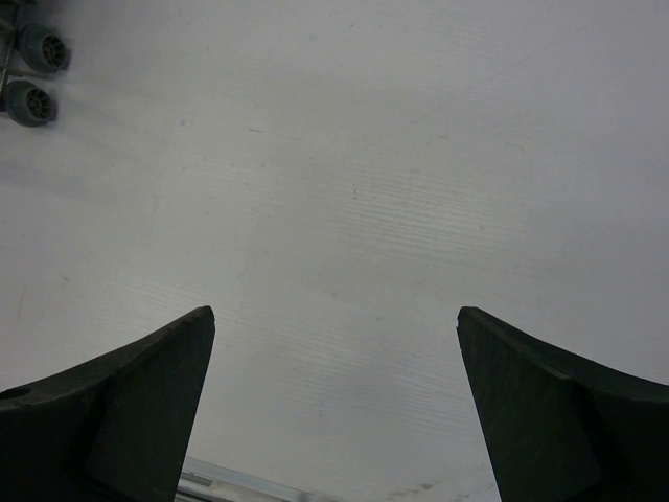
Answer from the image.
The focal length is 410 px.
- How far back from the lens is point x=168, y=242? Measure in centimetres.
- 33.6cm
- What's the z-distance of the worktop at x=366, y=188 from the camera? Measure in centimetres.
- 32.0cm
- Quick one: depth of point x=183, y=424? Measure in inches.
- 4.7in
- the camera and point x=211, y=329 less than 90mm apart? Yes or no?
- No
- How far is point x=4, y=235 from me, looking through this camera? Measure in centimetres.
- 35.3cm
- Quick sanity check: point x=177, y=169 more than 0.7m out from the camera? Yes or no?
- No
